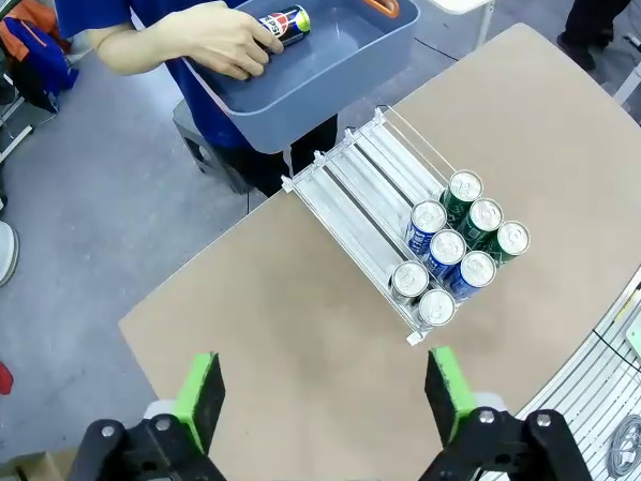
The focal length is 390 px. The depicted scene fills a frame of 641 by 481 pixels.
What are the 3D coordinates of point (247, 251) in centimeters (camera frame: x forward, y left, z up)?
(70.8, 13.6, -2.0)

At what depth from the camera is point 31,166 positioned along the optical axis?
1.978 meters

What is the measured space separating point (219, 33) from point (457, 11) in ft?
2.327

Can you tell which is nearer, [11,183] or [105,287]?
[105,287]

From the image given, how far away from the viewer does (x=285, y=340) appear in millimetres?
654

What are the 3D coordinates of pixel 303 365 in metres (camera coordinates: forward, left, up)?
(0.639, 0.029, -0.215)

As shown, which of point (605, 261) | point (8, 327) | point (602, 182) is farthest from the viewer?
point (8, 327)

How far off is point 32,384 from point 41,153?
1.426 metres

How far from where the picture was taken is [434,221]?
53.4 centimetres

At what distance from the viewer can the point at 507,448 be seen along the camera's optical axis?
8.6 centimetres

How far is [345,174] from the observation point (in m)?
0.718

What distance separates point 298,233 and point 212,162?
114.1 centimetres

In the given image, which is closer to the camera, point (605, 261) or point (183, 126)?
point (605, 261)

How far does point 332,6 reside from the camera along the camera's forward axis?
541mm

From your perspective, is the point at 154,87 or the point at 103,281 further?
the point at 154,87

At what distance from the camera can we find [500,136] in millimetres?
709

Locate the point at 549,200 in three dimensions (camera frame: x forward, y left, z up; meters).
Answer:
(0.660, -0.446, 0.077)

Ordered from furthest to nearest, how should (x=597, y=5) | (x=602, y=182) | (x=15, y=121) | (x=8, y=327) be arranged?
(x=15, y=121), (x=8, y=327), (x=597, y=5), (x=602, y=182)

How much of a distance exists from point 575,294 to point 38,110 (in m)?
3.080

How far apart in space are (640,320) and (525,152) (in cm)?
50.3

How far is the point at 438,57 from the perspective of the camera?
6.127ft

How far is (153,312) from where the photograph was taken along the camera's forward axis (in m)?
0.697

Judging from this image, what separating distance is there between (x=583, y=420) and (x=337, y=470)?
0.560 meters
